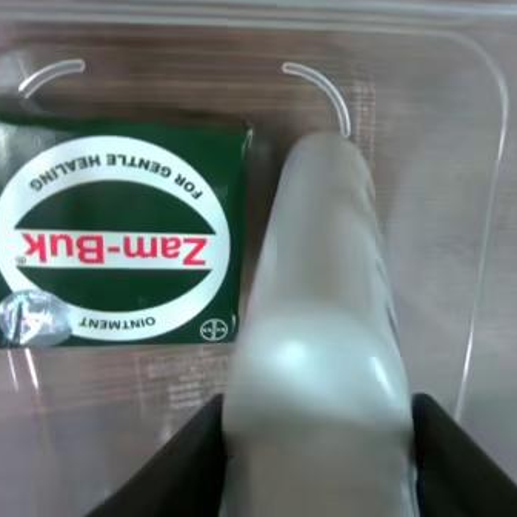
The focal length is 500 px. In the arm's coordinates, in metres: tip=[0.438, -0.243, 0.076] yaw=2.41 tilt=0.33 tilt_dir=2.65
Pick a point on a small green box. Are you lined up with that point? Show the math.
Small green box: pixel (113, 193)
Spot straight below the gripper: (250, 262)
Offset right in the image ≈ -0.037 m
Offset up in the image ≈ 0.032 m
Image right, in the arm's axes = (cos(yaw), sin(yaw)) = (cos(2.41), sin(2.41)) = (-0.744, 0.668)
Image up, in the arm's axes = (-sin(yaw), cos(yaw)) = (-0.668, -0.744)
Move = offset right × image right + offset up × image up = -0.037 × (-0.744, 0.668) + 0.032 × (-0.668, -0.744) = (0.006, -0.049) m
New position = tip + move = (0.438, -0.243) + (0.006, -0.049) = (0.444, -0.292) m
Length of the move = √(0.006² + (-0.049)²) = 0.049 m
Lined up (within 0.02 m)? 0.049 ≥ 0.02, so no
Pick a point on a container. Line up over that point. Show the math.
Container: pixel (505, 73)
Spot straight below the gripper: (250, 262)
Offset right in the image ≈ 0.097 m
Offset up in the image ≈ 0.057 m
Image right, in the arm's axes = (cos(yaw), sin(yaw)) = (cos(2.41), sin(2.41)) = (-0.744, 0.668)
Image up, in the arm's axes = (-sin(yaw), cos(yaw)) = (-0.668, -0.744)
Move = offset right × image right + offset up × image up = 0.097 × (-0.744, 0.668) + 0.057 × (-0.668, -0.744) = (-0.110, 0.022) m
New position = tip + move = (0.438, -0.243) + (-0.110, 0.022) = (0.328, -0.221) m
Length of the move = √((-0.110)² + 0.022²) = 0.112 m
Lined up already (within 0.02 m)? 0.112 ≥ 0.02, so no
